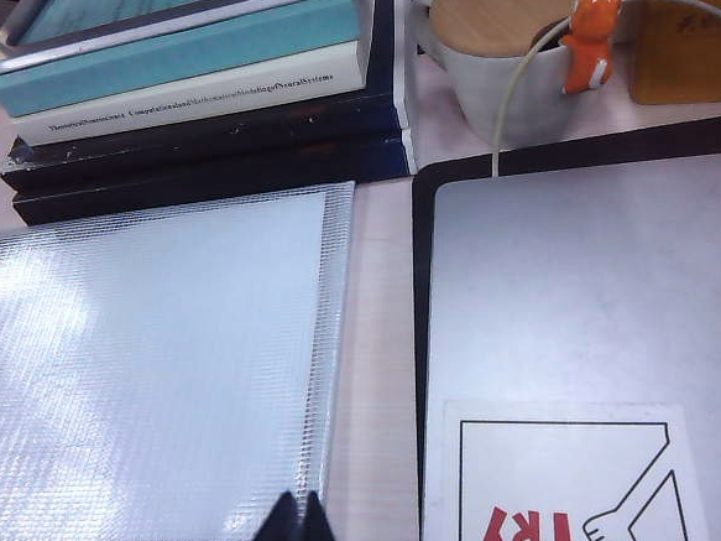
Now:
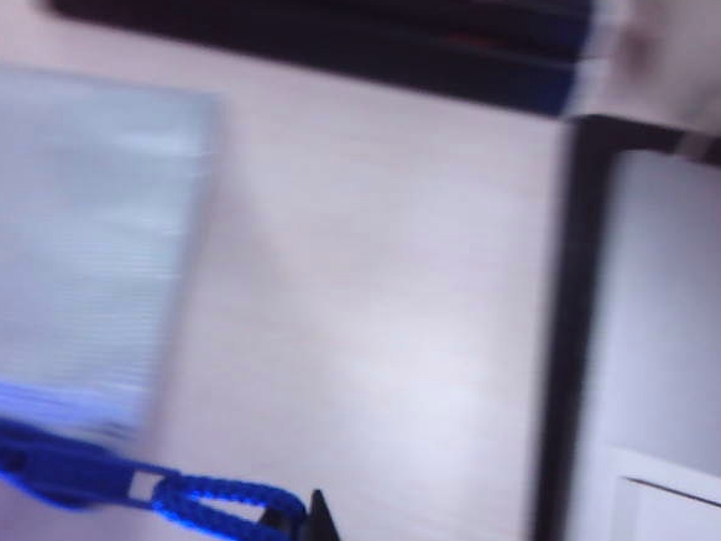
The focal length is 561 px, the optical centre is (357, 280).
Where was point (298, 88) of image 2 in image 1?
[223, 217]
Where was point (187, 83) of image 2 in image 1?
[146, 240]
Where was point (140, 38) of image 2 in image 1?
[112, 220]
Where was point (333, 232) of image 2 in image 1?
[256, 311]
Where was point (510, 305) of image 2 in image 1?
[390, 324]
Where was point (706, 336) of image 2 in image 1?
[515, 302]
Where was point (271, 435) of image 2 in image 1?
[226, 468]
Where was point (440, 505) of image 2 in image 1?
[352, 485]
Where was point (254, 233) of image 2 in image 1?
[201, 330]
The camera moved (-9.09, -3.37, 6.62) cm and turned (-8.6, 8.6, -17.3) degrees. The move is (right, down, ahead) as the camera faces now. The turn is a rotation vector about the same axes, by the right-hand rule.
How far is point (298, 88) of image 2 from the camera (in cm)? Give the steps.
Match in image 1: (223, 217)
Lens distortion: small
With the camera's turn undone = (223, 217) rotated by (8.6, -8.6, 17.3) degrees = (165, 72)
Parallax in x = 165 − 298 = -133 px
Pixels from centre = 165 − 357 = -192 px
Depth = (focal length × move right − pixels from centre × move ahead) ÷ parallax = (561 × (-9.09) − (-192) × 6.62) ÷ (-133) = (-5099.49 − (-1271.04)) ÷ (-133) = -3828.45 ÷ (-133) = 28.8 cm
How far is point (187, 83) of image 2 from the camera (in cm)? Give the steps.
Match in image 1: (146, 240)
Lens distortion: small
With the camera's turn undone = (146, 240) rotated by (8.6, -8.6, 17.3) degrees = (74, 67)
Parallax in x = 74 − 187 = -113 px
Pixels from centre = 74 − 357 = -283 px
Depth = (focal length × move right − pixels from centre × move ahead) ÷ parallax = (561 × (-9.09) − (-283) × 6.62) ÷ (-113) = (-5099.49 − (-1873.46)) ÷ (-113) = -3226.03 ÷ (-113) = 28.5 cm
